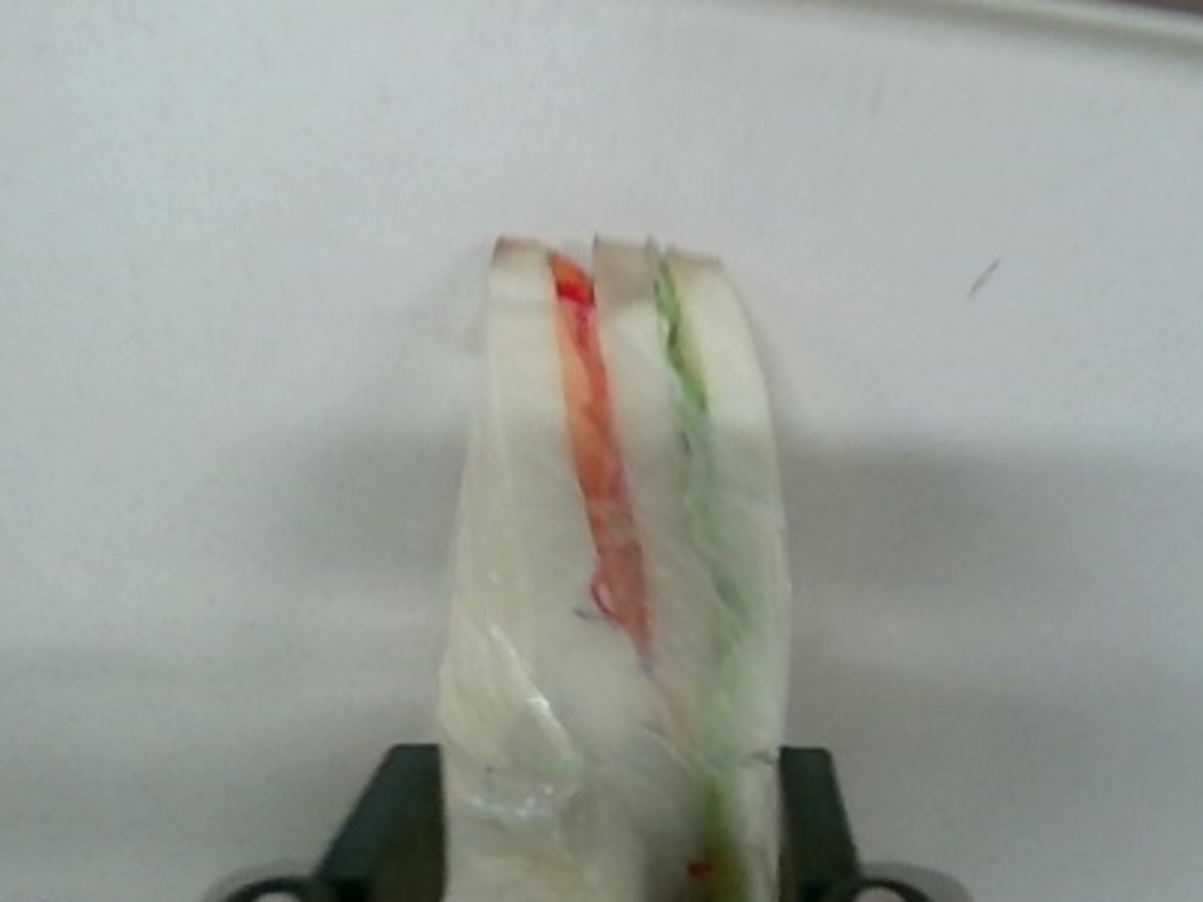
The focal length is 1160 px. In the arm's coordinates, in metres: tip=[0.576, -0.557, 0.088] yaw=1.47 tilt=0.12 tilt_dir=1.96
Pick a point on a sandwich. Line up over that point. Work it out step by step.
Sandwich: pixel (610, 622)
Spot straight below the gripper: (611, 764)
Offset right in the picture ≈ 0.001 m
Offset up in the picture ≈ 0.020 m
Picture right, in the arm's axes = (cos(yaw), sin(yaw)) = (cos(1.47), sin(1.47)) = (0.101, 0.995)
Picture up, in the arm's axes = (-sin(yaw), cos(yaw)) = (-0.995, 0.101)
Move = offset right × picture right + offset up × picture up = 0.001 × (0.101, 0.995) + 0.020 × (-0.995, 0.101) = (-0.020, 0.003) m
Goal = tip + move = (0.576, -0.557) + (-0.020, 0.003) = (0.556, -0.554) m
Length of the move = √((-0.020)² + 0.003²) = 0.02022 m
Already lined up (within 0.02 m)? 0.02022 ≥ 0.02, so no
